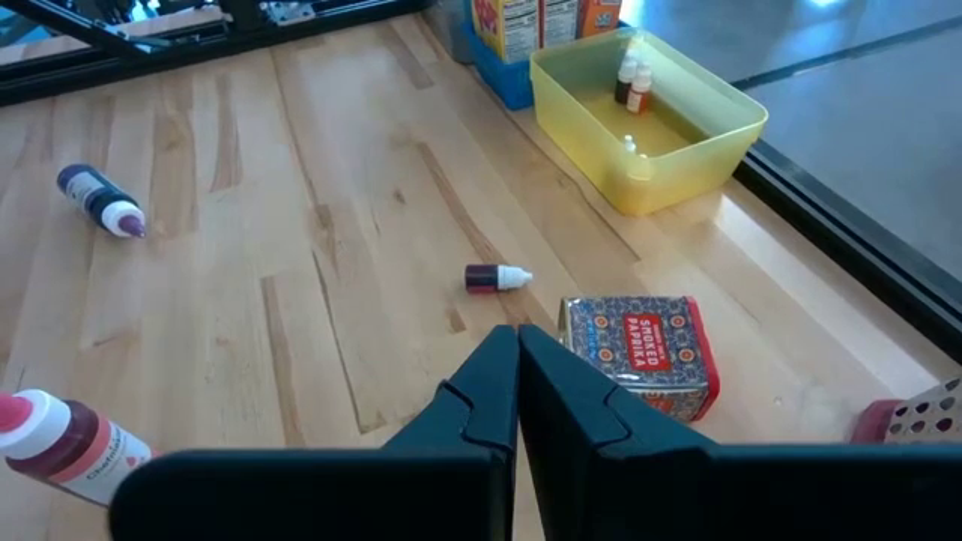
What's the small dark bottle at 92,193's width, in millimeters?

33 mm

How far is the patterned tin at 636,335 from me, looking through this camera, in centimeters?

28.2 cm

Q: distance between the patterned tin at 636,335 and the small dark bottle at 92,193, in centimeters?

44.5 cm

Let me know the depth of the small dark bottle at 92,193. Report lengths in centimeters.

40.6 cm

